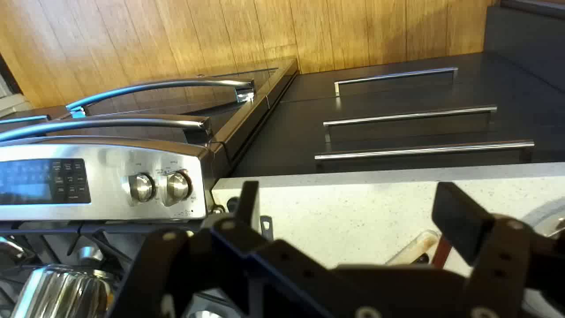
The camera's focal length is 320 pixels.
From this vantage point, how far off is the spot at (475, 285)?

Approx. 7.8 cm

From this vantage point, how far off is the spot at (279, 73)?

Approx. 110.3 cm

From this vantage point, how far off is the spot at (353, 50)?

Approx. 126.5 cm

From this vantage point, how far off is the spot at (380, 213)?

Approx. 50.5 cm

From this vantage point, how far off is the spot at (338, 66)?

Approx. 130.4 cm

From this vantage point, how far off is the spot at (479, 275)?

Approx. 8.4 cm

